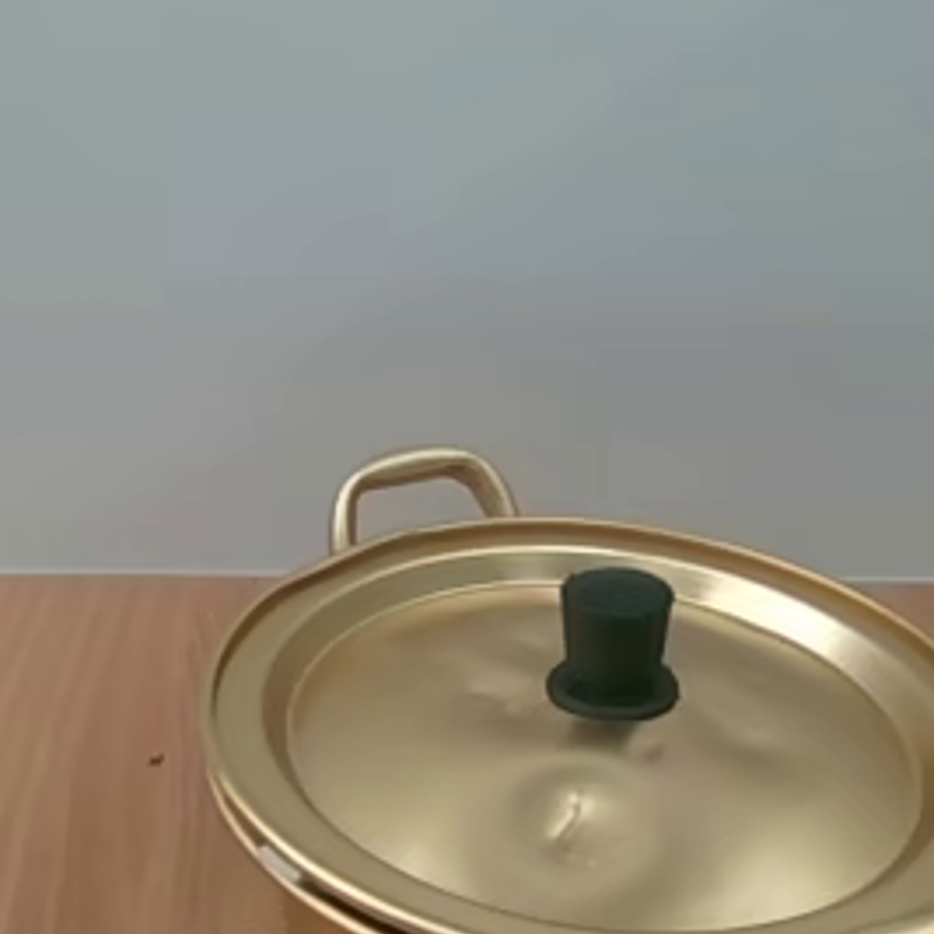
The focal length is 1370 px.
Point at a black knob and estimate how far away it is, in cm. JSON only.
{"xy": [610, 676], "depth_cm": 28.1}
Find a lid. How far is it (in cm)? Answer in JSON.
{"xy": [673, 771], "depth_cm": 26.9}
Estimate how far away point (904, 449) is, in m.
0.48
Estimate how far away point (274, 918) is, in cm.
34.2
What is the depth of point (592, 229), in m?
0.44
